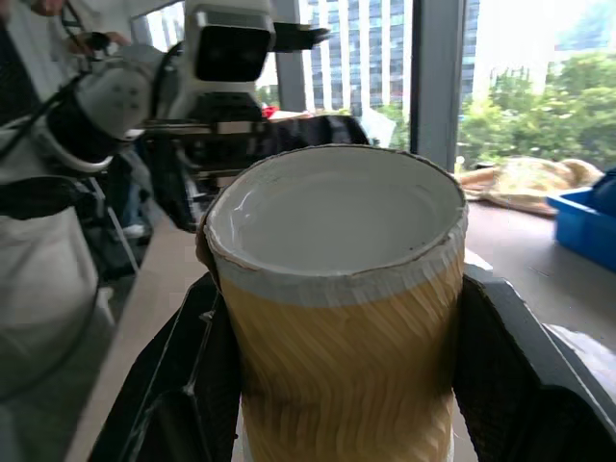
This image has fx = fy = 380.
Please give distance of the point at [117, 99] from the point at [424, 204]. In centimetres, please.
29.4

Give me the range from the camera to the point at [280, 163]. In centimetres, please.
9.3

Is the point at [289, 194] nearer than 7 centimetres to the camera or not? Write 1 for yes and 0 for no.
0

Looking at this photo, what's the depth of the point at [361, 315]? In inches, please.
2.4

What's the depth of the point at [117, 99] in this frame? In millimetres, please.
295

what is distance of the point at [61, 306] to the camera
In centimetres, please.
53.0

